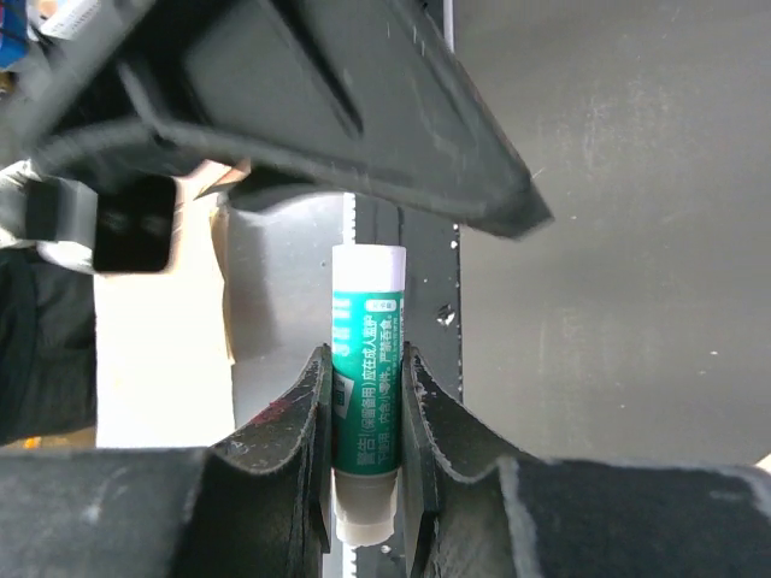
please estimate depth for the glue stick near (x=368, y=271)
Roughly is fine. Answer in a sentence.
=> The estimated depth of the glue stick near (x=368, y=271) from the camera is 12 cm.
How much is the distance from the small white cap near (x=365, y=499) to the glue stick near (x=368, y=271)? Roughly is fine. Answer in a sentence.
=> The estimated distance from the glue stick near (x=368, y=271) to the small white cap near (x=365, y=499) is 6 cm.
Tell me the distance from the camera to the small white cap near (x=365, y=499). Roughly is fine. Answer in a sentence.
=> The range from the camera to the small white cap near (x=365, y=499) is 12 cm.
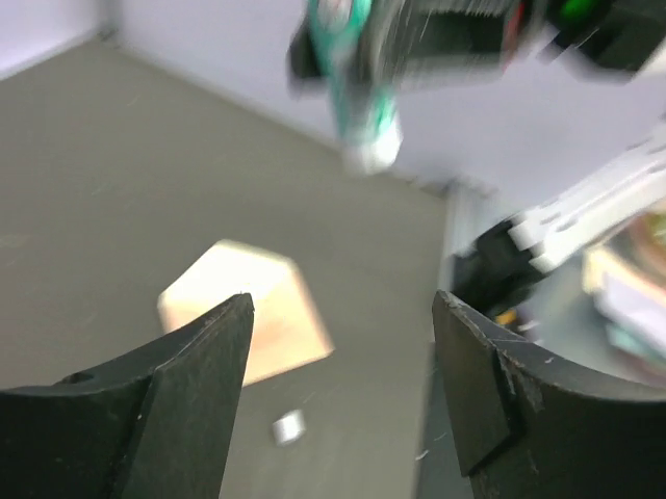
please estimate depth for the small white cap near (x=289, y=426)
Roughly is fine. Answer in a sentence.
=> The estimated depth of the small white cap near (x=289, y=426) from the camera is 41 cm.
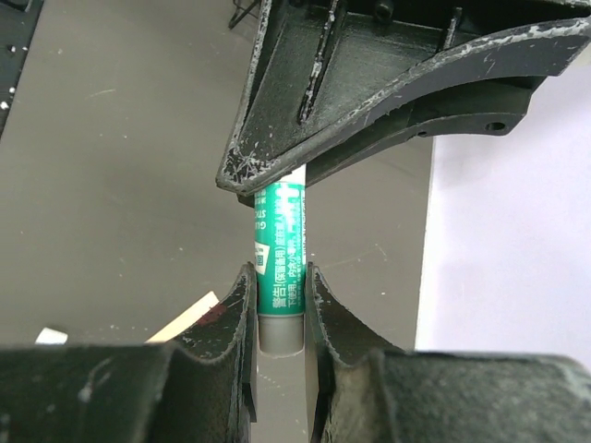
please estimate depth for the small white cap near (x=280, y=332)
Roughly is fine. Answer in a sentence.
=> The estimated depth of the small white cap near (x=280, y=332) from the camera is 9 cm.
